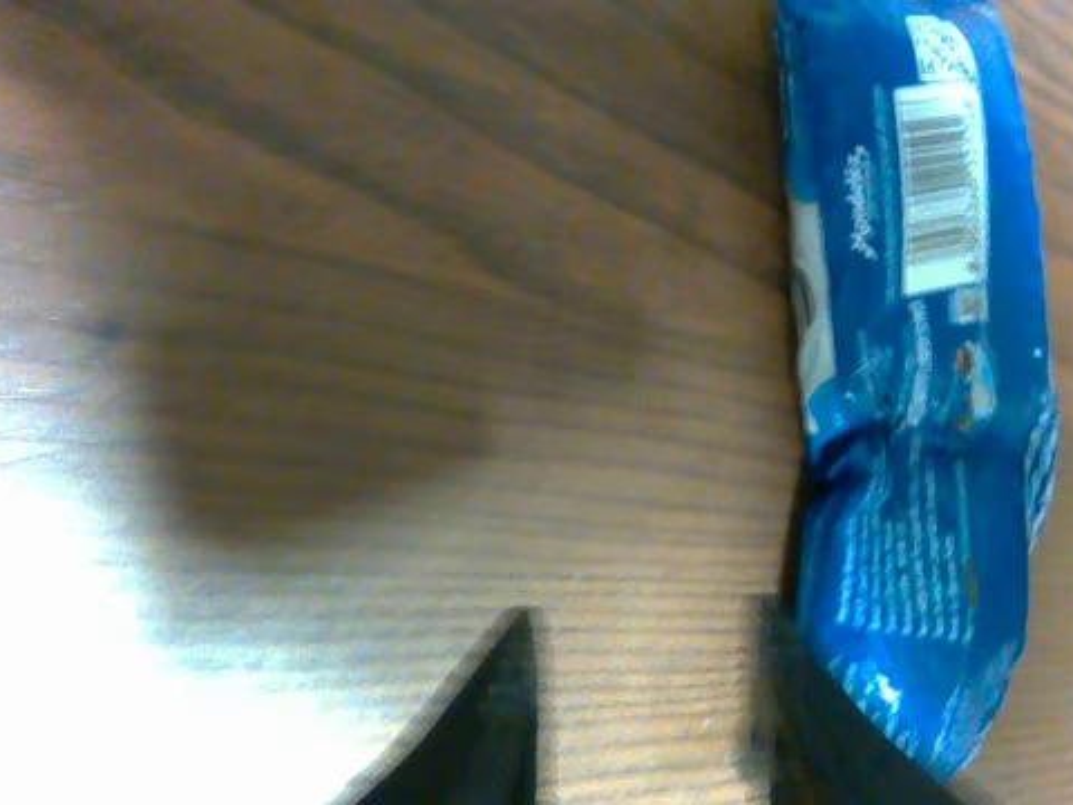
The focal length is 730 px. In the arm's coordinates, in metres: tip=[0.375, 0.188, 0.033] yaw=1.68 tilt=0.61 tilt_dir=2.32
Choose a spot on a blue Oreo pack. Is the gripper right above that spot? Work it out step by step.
Blue Oreo pack: at (919, 287)
Going straight down, the gripper lands at: (519, 578)
Offset right in the picture ≈ 0.066 m
Offset up in the picture ≈ 0.052 m
Picture right, in the arm's axes = (cos(yaw), sin(yaw)) = (cos(1.68), sin(1.68)) = (-0.109, 0.994)
Picture up, in the arm's axes = (-sin(yaw), cos(yaw)) = (-0.994, -0.109)
Move = offset right * picture right + offset up * picture up = 0.066 * (-0.109, 0.994) + 0.052 * (-0.994, -0.109) = (-0.059, 0.060) m
New position = tip + move = (0.375, 0.188) + (-0.059, 0.060) = (0.316, 0.248) m
Length of the move = sqrt((-0.059)^2 + 0.060^2) = 0.084 m
Lined up (within 0.02 m)? 0.084 >= 0.02, so no
